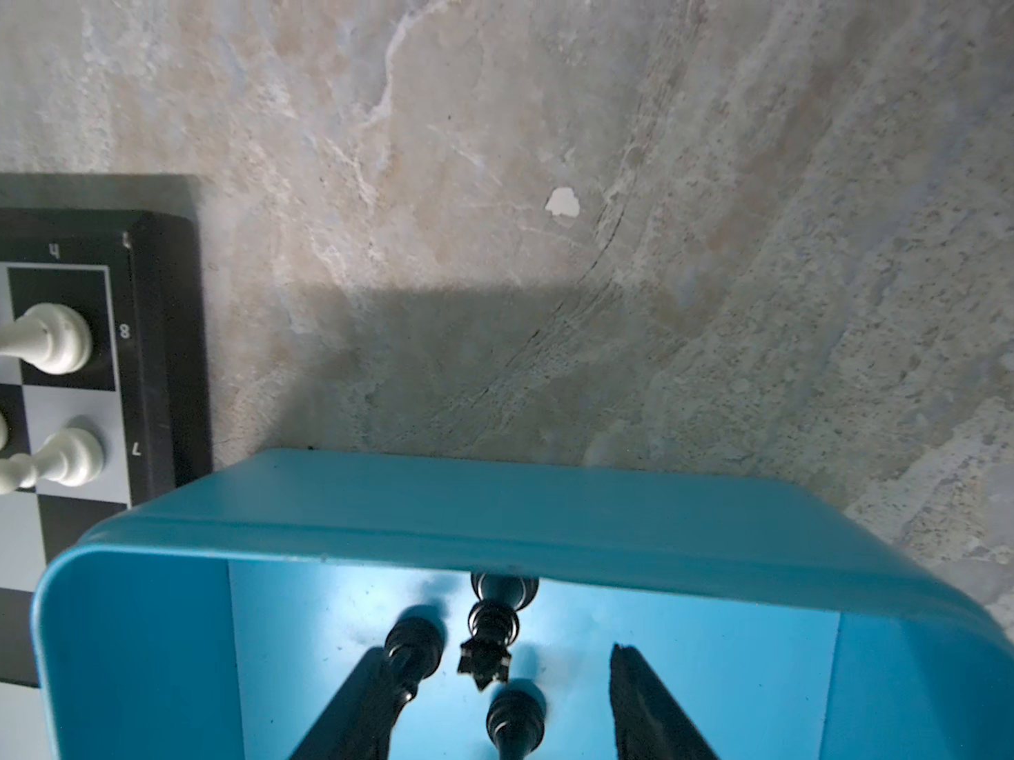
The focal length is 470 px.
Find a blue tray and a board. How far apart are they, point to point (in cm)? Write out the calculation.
Blue tray: at (854, 685), depth ≈ 12.0 cm
Board: at (7, 265), depth ≈ 13.1 cm
Difference in the image plane ≈ 25.3 cm
Depth difference = 13.1 − 12.0 = 1.1 cm
Total distance = √(difference in the image plane² + depth difference²) = √(25.3² + 1.1²) = 25.3 cm
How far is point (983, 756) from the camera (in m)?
0.080
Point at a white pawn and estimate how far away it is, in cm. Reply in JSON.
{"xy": [67, 461], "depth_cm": 12.9}
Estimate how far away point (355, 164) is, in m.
0.130
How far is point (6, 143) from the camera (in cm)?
14.4
